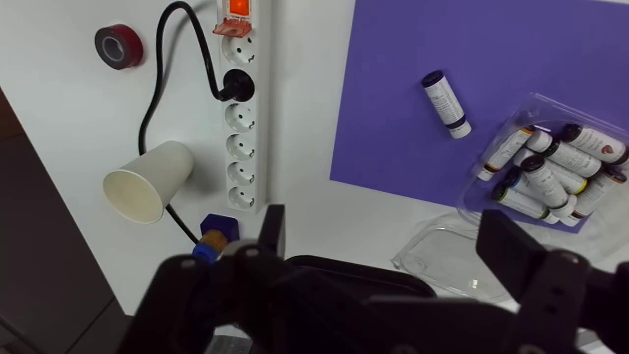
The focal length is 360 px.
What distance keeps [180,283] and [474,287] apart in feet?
1.809

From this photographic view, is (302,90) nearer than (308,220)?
Yes

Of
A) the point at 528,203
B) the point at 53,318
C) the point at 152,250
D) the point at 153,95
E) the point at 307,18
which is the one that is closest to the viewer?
the point at 307,18

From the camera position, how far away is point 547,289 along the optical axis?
0.092m

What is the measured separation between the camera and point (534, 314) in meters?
0.082

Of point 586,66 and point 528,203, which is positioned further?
point 528,203

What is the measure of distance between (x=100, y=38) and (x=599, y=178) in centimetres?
60.4

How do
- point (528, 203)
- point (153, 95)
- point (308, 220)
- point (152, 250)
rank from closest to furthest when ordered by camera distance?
point (528, 203), point (153, 95), point (308, 220), point (152, 250)

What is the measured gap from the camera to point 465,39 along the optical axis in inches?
14.73

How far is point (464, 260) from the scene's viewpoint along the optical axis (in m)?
0.531

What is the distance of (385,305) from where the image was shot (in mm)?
91

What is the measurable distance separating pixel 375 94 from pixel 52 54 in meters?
0.457

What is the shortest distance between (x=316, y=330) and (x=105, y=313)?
152.5cm

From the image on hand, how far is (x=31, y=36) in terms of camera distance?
502mm

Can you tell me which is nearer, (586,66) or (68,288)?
(586,66)

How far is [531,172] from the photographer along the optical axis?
38.5 centimetres

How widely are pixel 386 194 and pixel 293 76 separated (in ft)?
0.667

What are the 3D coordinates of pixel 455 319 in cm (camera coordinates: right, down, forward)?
(3.4, 3.5, 9.0)

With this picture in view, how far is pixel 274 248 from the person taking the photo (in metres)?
0.127

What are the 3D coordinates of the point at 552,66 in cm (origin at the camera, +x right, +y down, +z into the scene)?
(24.1, -11.5, 36.9)

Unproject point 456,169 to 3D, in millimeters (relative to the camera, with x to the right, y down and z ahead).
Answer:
(177, -11, 456)

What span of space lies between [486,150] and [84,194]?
673mm

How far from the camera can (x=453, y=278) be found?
555 mm
